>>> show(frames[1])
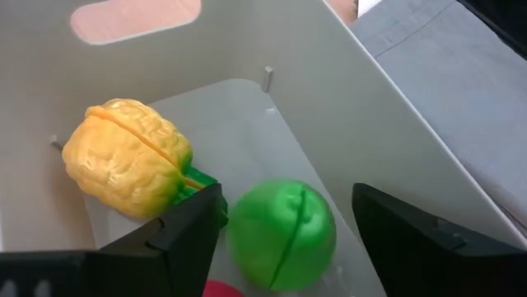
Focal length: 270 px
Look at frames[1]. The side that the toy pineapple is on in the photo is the left.
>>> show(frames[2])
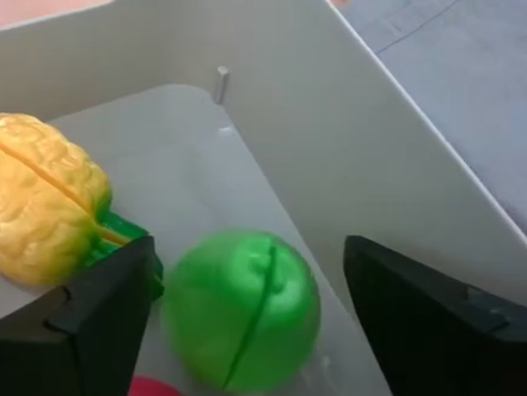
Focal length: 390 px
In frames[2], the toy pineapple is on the left.
